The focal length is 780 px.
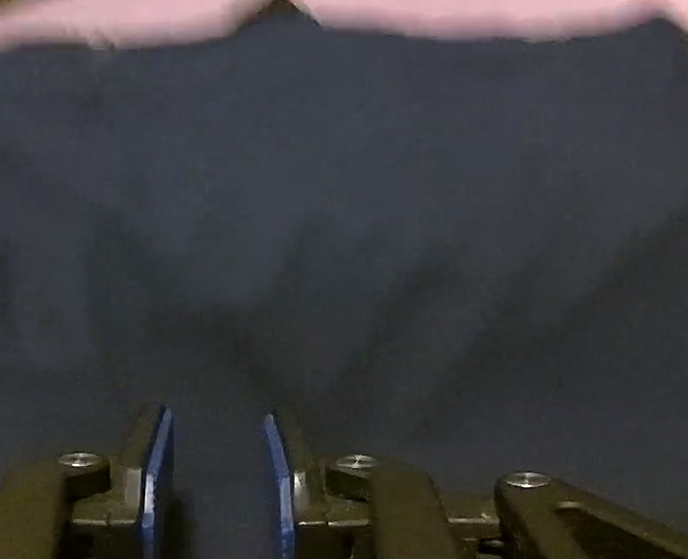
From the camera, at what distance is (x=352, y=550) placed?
96mm

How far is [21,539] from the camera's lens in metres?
0.074

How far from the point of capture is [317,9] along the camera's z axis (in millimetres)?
455

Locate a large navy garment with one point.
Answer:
(204, 247)

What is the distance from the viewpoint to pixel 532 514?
3.40 inches

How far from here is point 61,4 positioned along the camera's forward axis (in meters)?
0.525

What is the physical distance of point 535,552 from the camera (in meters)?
0.080

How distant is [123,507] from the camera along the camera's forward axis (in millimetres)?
94
